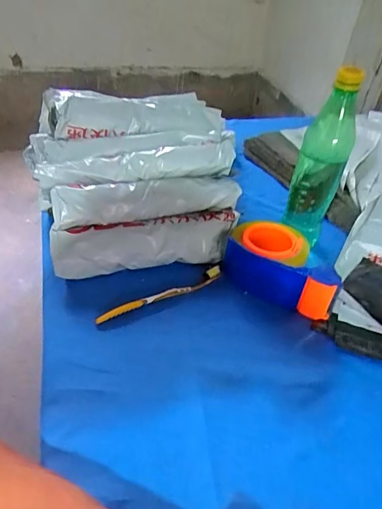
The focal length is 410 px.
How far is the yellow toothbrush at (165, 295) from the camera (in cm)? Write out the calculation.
Opposite edges: (95, 324), (221, 271)
True size parallel to the image plane ≈ 17.5 cm
Size in the image = √((221 − 95)² + (324 − 271)²) = 137 px
Depth = focal length × true size / size in the image = 410 × 17.5 / 137 = 52.4 cm
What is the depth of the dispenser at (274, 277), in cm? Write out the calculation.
Opposite edges: (227, 240), (339, 289)
True size parallel to the image plane ≈ 16.2 cm
Size in the image = √((339 − 227)² + (289 − 240)²) = 122 px
Depth = focal length × true size / size in the image = 410 × 16.2 / 122 = 54.4 cm
